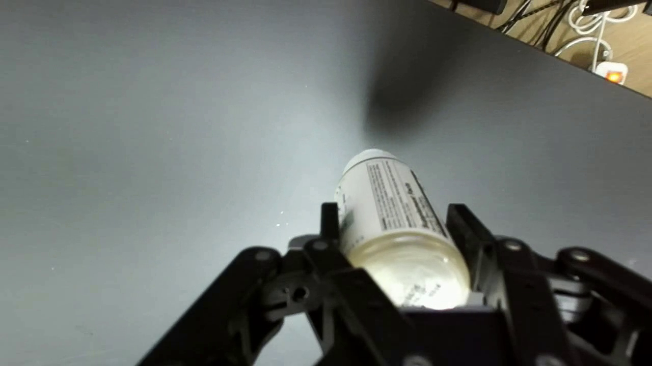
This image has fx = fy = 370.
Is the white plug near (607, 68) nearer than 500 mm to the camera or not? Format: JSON {"answer": false}
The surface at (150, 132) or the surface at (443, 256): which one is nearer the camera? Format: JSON {"answer": "surface at (443, 256)"}
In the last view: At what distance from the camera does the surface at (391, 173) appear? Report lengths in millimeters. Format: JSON {"answer_mm": 183}
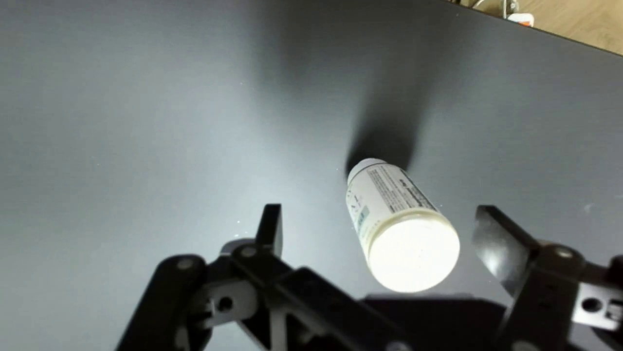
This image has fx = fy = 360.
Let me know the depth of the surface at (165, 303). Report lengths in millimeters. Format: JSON {"answer_mm": 90}
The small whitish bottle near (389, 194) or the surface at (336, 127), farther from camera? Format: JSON {"answer": "surface at (336, 127)"}
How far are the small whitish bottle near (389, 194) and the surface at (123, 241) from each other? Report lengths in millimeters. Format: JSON {"answer_mm": 227}
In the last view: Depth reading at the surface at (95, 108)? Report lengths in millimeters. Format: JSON {"answer_mm": 260}
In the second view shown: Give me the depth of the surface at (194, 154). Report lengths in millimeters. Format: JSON {"answer_mm": 278}
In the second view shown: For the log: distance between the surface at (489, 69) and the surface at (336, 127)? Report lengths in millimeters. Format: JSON {"answer_mm": 123}
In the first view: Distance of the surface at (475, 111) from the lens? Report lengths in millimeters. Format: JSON {"answer_mm": 294}
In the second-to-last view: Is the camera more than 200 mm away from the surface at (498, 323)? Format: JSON {"answer": false}
